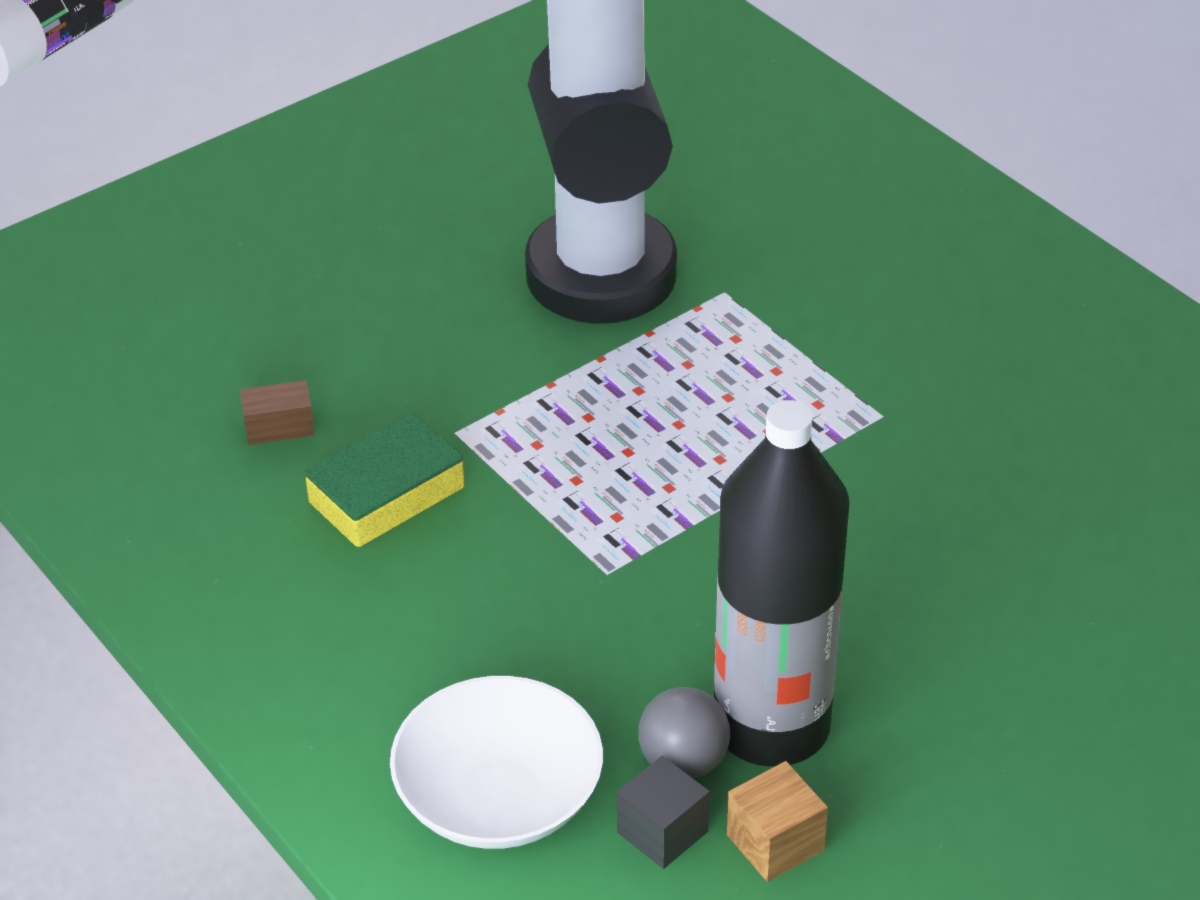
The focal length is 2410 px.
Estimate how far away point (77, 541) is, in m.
1.944
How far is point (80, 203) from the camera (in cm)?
226.7
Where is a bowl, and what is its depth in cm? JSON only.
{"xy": [496, 761], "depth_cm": 176.9}
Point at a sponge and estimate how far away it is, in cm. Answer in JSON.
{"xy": [384, 479], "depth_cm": 194.0}
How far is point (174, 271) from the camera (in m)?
2.192
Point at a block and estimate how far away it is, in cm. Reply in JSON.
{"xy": [277, 412], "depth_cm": 200.5}
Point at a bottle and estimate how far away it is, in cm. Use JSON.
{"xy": [780, 593], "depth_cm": 163.9}
